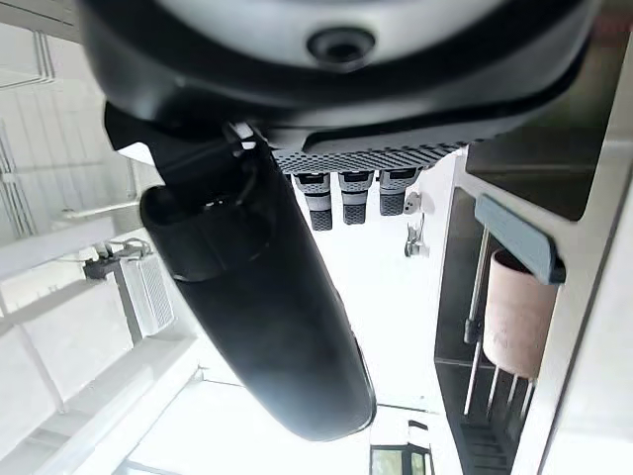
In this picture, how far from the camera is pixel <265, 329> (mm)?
62
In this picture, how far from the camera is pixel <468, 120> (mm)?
56
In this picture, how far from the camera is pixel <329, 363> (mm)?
67
